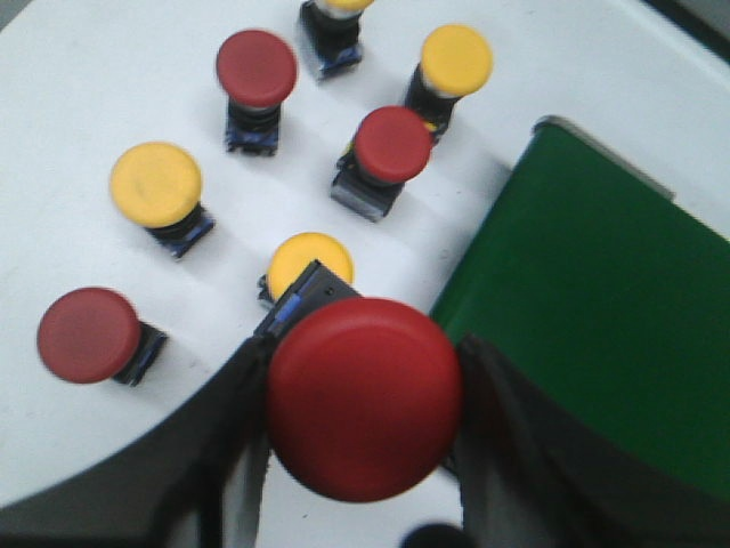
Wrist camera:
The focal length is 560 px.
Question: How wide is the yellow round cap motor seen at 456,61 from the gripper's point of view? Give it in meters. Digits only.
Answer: 0.038

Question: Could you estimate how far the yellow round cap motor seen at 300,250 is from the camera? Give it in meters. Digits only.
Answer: 0.251

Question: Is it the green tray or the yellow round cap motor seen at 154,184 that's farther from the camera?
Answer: green tray

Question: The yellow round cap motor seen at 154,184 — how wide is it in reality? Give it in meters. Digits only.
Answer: 0.038

